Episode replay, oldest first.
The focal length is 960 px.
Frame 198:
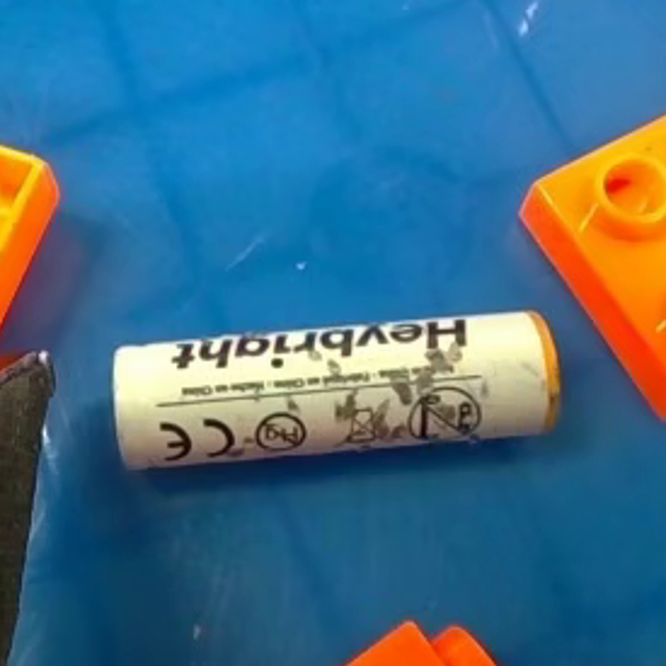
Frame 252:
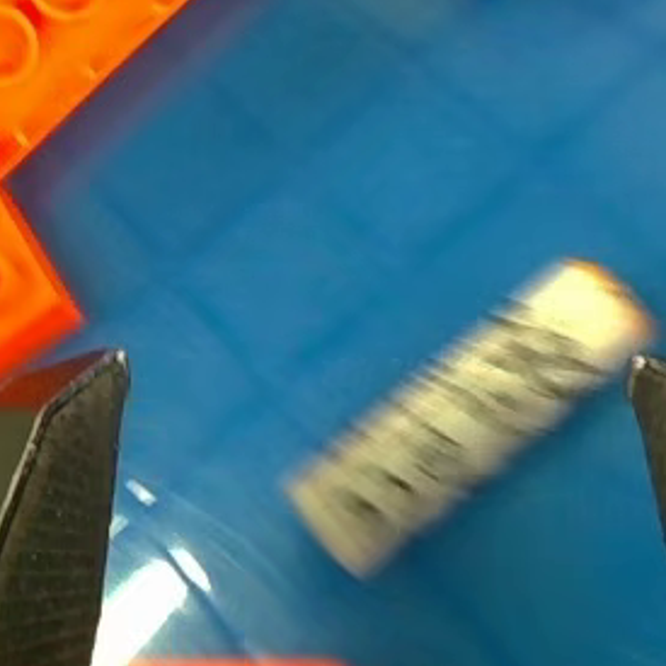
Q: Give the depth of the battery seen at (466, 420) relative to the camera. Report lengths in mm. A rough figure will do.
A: approx. 125mm
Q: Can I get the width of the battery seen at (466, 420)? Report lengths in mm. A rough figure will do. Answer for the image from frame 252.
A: approx. 16mm
